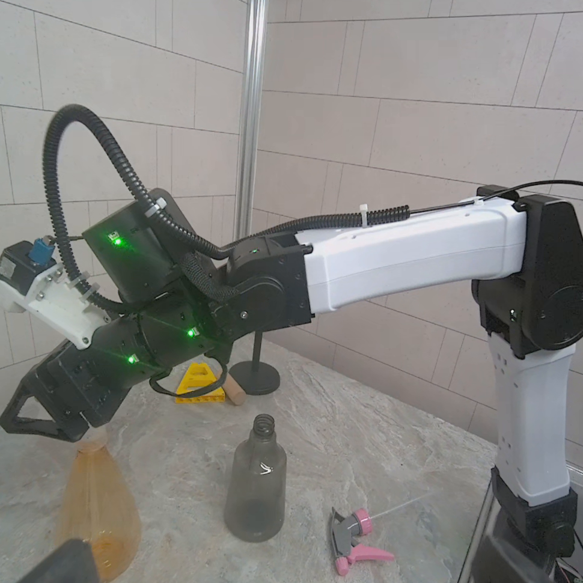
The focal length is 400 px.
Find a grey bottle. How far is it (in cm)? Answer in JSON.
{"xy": [253, 511], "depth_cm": 50.7}
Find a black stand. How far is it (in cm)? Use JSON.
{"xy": [253, 373], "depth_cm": 84.8}
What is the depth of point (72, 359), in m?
0.34
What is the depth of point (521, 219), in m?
0.32
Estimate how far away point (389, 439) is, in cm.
72.4
